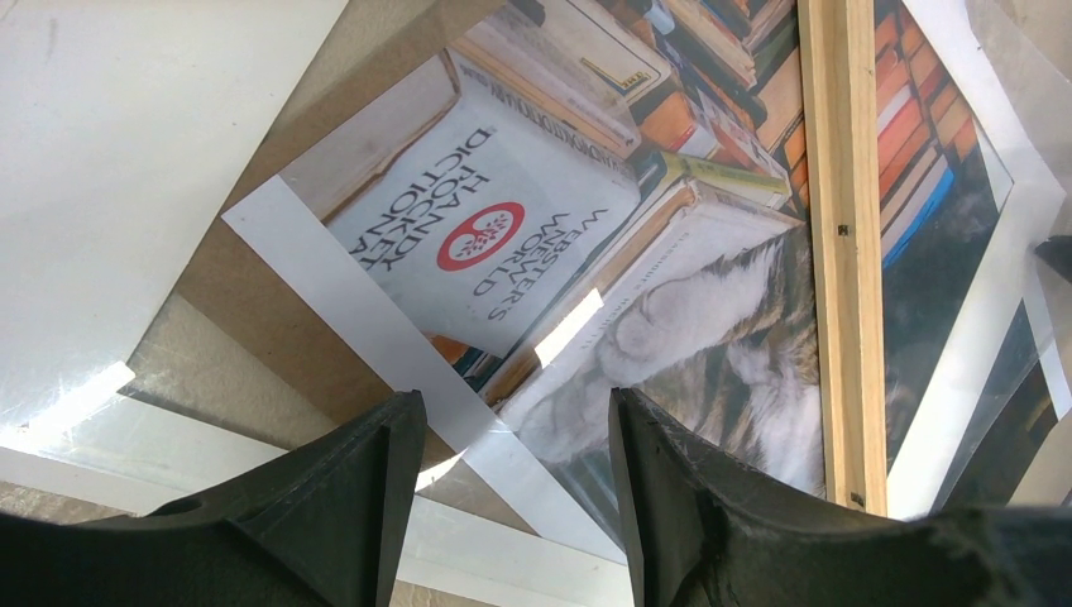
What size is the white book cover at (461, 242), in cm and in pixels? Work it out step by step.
Actual span ≈ 7.2 cm
Edges: (408, 316), (552, 118)
Span in pixels = √((552 − 408)² + (316 − 118)²) = 245 px
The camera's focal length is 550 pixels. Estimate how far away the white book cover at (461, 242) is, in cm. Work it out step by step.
Distance = focal length × actual span / span in pixels = 550 × 7.2 / 245 = 16.2 cm
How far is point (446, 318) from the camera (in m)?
0.154
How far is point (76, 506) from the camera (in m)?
0.121
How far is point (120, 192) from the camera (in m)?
0.117
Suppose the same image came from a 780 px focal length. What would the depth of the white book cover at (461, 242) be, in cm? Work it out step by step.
Distance = focal length × actual span / span in pixels = 780 × 7.2 / 245 = 22.9 cm
